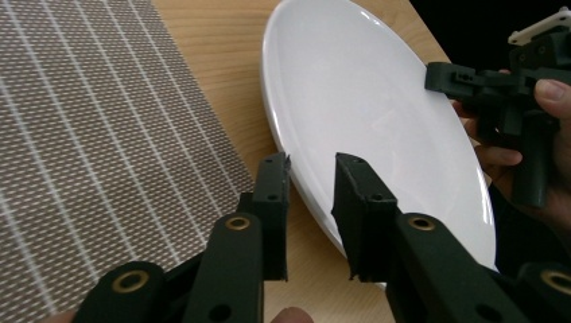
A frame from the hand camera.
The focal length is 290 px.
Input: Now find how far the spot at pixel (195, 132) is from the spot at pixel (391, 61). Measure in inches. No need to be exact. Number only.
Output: 6
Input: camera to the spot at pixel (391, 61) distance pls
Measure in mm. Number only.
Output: 218
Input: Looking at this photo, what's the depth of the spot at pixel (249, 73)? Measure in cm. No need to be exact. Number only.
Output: 18
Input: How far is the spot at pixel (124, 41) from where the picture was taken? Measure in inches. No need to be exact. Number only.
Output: 6
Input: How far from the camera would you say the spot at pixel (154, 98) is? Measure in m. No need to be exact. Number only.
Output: 0.14
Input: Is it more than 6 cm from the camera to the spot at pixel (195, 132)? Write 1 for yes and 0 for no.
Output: 1
